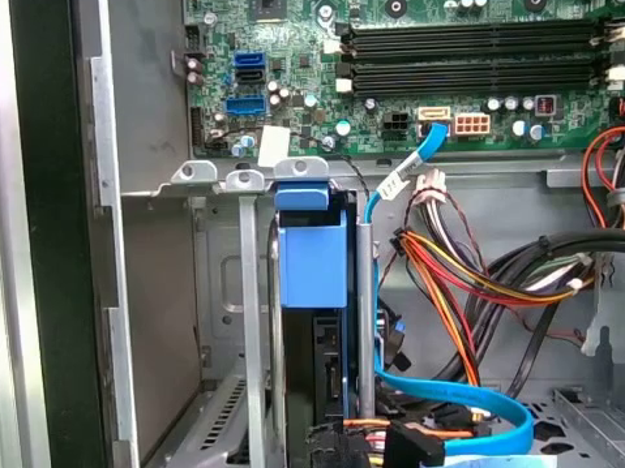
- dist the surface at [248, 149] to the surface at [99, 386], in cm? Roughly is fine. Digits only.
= 18
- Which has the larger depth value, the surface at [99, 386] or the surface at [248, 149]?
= surface at [248, 149]
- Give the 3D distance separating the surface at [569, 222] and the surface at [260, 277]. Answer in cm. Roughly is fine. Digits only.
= 22
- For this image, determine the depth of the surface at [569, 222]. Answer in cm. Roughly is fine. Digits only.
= 31
